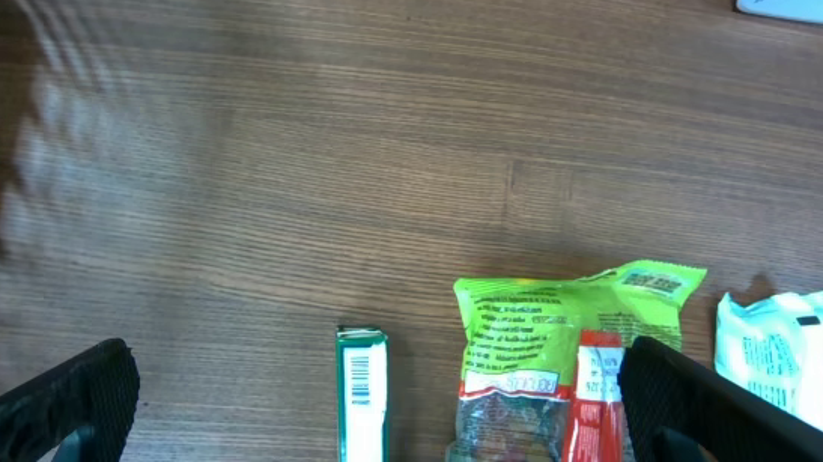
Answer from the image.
[request] Need the left-right offset of the packet at column 525, row 316 wrt the fingertips. No need to be exact.
[reply] Right by 3 in
[request] How far apart are the jaw tips and the printed barcode at column 358, row 373? No need to be exact.
[reply] Approximately 6 in
[request] how far till the fingertips are even with the packet at column 525, row 316
No need to be exact.
[reply] Approximately 5 in
